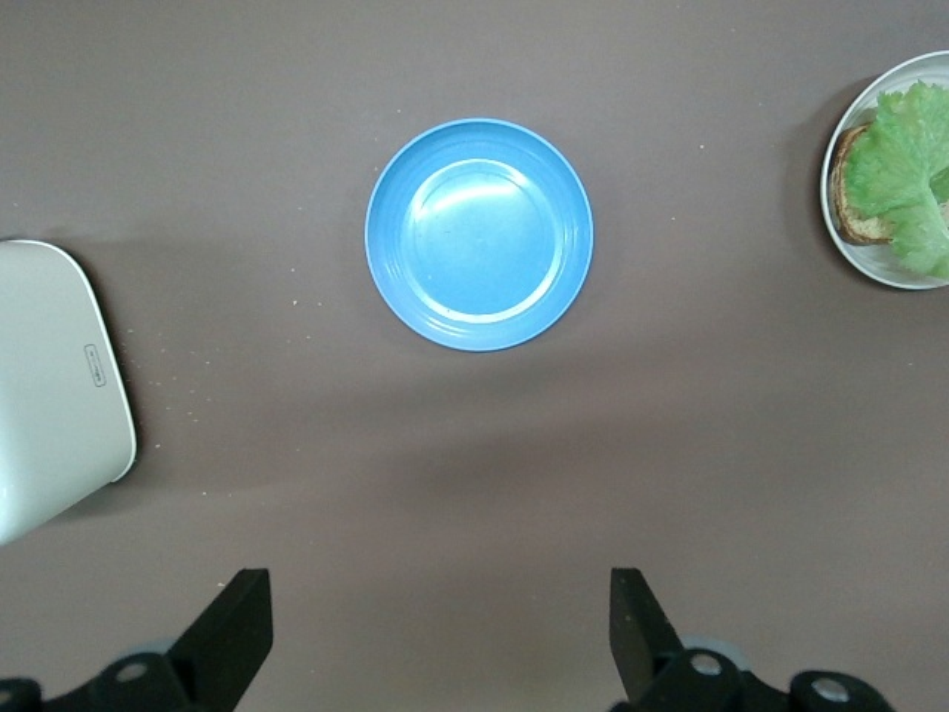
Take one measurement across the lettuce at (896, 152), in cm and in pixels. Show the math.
Actual size ≈ 13.0 cm
Edge pixels: (896, 92), (896, 254)
Size in the image = 254 − 92 = 162 px
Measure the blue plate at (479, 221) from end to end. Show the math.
Actual size ≈ 19.9 cm
Edge pixels: (478, 119), (478, 350)
Size in the image = 350 − 119 = 231 px
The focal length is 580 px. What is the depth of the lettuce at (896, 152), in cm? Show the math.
Distance = focal length × actual size / size in the image = 580 × 13.0 / 162 = 46.5 cm
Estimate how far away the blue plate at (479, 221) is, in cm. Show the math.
Distance = focal length × actual size / size in the image = 580 × 19.9 / 231 = 50.0 cm
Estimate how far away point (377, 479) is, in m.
0.567
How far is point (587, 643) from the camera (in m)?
0.608
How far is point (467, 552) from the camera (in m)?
0.584
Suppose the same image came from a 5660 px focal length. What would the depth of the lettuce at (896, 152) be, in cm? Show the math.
Distance = focal length × actual size / size in the image = 5660 × 13.0 / 162 = 454.2 cm
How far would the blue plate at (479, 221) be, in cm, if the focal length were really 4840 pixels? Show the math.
Distance = focal length × actual size / size in the image = 4840 × 19.9 / 231 = 417.0 cm
